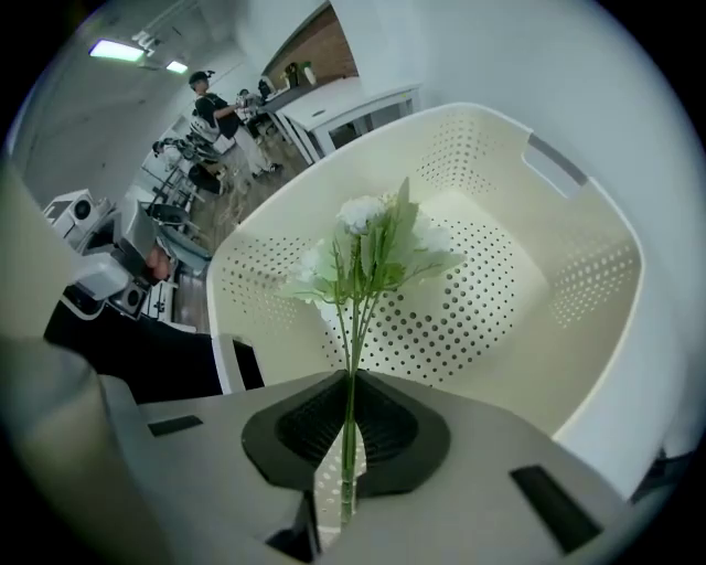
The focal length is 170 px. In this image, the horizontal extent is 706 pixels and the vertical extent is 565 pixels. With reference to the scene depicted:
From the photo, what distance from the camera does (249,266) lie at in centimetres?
16.5

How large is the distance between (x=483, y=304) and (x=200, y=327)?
85.99 inches

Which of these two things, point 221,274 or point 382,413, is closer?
point 382,413

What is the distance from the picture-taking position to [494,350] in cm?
15.7

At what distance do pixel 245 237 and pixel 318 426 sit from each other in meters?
0.167

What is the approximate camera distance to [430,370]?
0.178 m

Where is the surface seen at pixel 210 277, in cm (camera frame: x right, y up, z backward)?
(-13.9, 0.8, -13.6)

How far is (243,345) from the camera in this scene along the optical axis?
0.128 meters

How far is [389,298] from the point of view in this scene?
0.706 ft

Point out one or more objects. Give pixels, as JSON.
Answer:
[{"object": "blooms", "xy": [368, 237]}, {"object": "basket", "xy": [552, 266]}, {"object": "stems", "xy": [350, 364]}]

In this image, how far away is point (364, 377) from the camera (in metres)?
0.095

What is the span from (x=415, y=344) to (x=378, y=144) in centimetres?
22.3

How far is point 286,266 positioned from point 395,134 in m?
0.186

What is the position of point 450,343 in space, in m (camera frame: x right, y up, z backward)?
(0.120, -0.070, -0.178)

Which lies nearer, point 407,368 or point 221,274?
point 221,274

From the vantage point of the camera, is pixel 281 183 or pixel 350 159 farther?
pixel 281 183

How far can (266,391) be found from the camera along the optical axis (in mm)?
72

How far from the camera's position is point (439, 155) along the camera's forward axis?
6.48 inches
